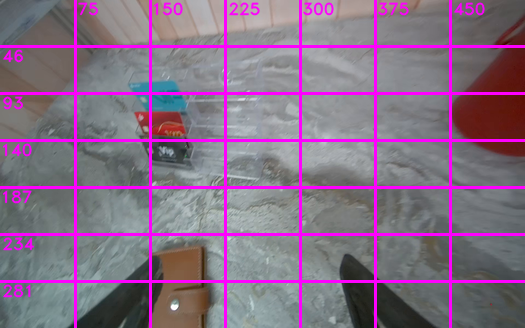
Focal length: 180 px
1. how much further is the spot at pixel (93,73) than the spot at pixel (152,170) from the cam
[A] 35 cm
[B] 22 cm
[B] 22 cm
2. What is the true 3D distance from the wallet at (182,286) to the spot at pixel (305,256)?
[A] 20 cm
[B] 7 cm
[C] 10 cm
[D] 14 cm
[D] 14 cm
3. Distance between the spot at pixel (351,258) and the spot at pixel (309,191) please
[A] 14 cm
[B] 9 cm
[A] 14 cm
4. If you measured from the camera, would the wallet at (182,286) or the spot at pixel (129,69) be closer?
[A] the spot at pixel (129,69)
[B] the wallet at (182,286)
[B] the wallet at (182,286)
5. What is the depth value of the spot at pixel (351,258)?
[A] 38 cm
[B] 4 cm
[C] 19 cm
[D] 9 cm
[D] 9 cm
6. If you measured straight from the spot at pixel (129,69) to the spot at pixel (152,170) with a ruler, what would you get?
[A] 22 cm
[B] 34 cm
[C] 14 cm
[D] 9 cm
[B] 34 cm
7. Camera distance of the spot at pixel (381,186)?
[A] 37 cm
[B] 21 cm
[B] 21 cm
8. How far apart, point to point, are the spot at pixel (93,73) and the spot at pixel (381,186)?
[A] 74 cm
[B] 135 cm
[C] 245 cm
[A] 74 cm
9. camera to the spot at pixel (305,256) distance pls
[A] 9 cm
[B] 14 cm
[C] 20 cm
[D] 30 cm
[C] 20 cm
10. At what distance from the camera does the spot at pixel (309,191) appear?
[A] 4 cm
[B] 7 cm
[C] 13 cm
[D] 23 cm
[D] 23 cm
